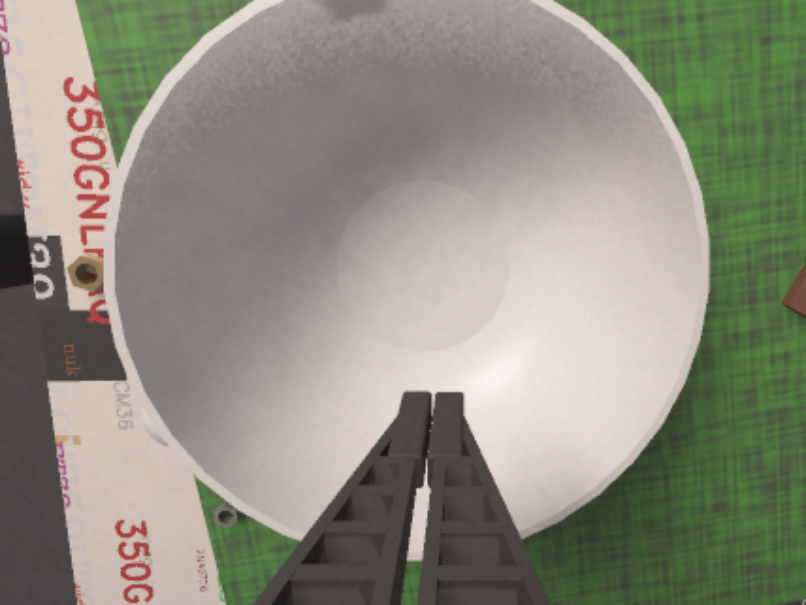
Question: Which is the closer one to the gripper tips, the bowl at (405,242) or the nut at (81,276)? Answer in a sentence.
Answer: That's the bowl.

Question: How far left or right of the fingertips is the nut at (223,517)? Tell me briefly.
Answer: Looks like 10.4 cm to the left.

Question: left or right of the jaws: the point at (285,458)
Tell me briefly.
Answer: Easy: left.

